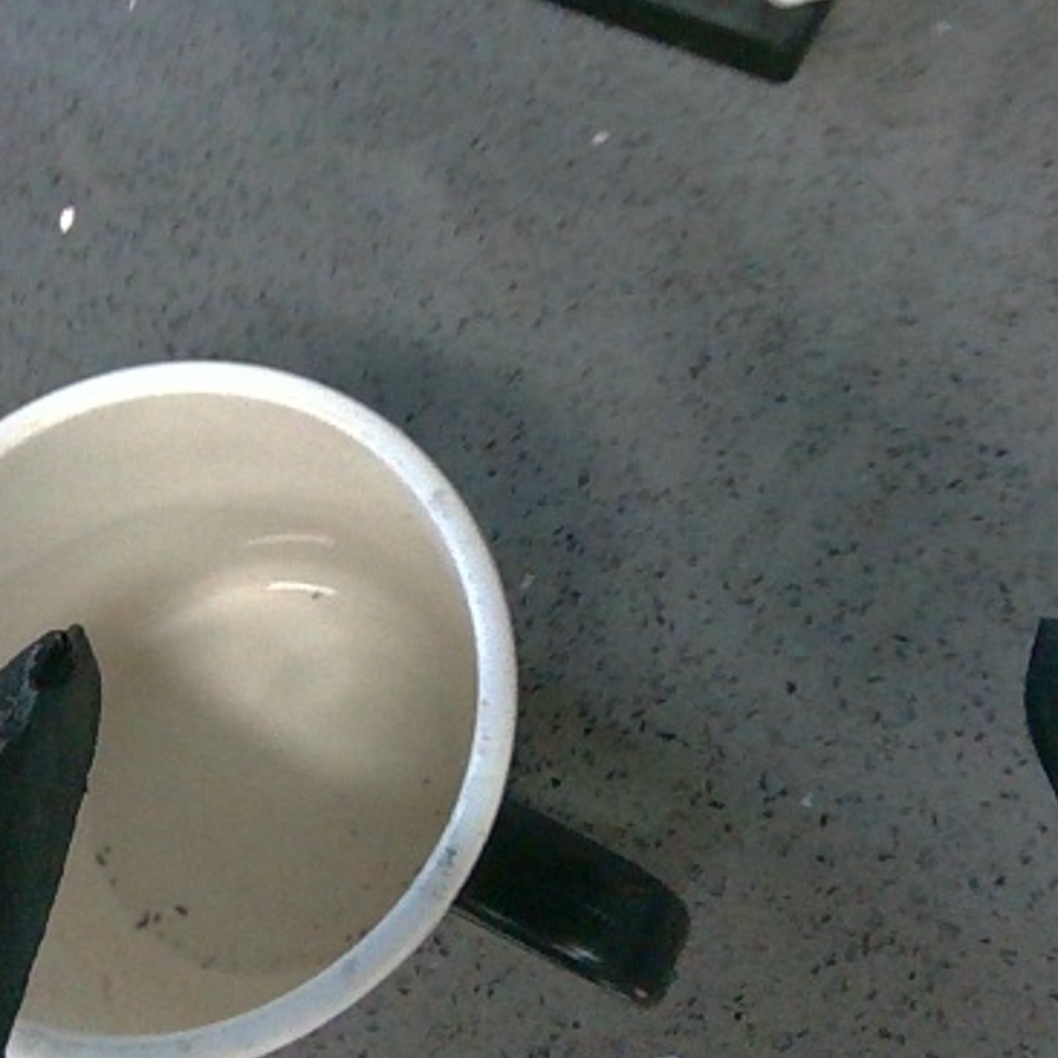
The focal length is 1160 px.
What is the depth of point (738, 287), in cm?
28.5
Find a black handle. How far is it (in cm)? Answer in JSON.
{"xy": [553, 891], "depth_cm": 16.1}
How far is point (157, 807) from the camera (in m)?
0.233
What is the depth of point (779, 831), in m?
0.226
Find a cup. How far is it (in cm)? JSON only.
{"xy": [281, 588], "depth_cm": 25.1}
